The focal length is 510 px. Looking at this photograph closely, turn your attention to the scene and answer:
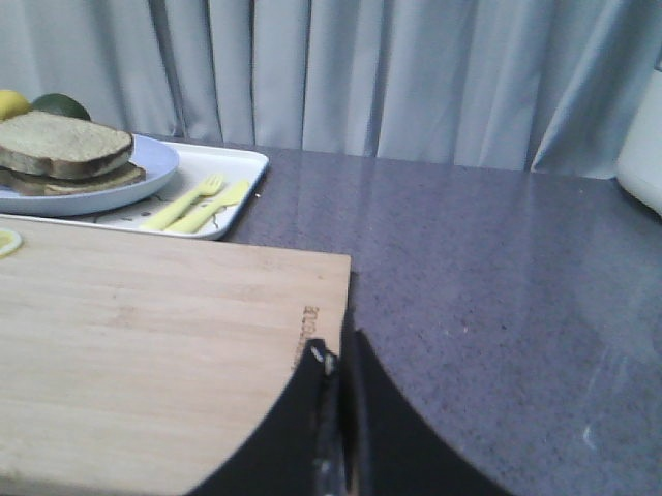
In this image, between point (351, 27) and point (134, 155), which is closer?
point (134, 155)

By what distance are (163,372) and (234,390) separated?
0.042m

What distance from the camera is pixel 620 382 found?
1.110 feet

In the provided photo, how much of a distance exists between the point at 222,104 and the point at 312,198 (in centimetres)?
25.9

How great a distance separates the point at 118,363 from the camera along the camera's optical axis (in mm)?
292

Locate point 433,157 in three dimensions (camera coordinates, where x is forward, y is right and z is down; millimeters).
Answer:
(766, 160, -118)

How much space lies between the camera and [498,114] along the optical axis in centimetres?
72.1

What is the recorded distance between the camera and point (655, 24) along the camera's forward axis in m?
0.658

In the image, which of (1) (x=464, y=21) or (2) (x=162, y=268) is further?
(1) (x=464, y=21)

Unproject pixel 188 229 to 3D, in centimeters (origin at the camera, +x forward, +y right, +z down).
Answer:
(46.9, -12.8, -0.6)

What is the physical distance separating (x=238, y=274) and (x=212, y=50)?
46.0 centimetres

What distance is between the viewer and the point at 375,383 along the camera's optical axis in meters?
0.090

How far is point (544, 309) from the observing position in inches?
16.31

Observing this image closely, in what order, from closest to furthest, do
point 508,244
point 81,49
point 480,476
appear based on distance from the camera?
point 480,476 < point 508,244 < point 81,49

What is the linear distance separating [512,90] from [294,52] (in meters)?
0.305

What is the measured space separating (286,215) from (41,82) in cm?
47.6

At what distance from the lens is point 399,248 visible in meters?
0.493

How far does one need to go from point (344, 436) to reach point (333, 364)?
0.043ft

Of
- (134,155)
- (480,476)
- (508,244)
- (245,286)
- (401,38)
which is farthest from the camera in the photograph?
(401,38)

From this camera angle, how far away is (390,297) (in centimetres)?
41.1

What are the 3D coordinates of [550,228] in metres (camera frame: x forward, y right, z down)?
(0.570, 0.248, -0.008)

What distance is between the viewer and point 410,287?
1.401 ft
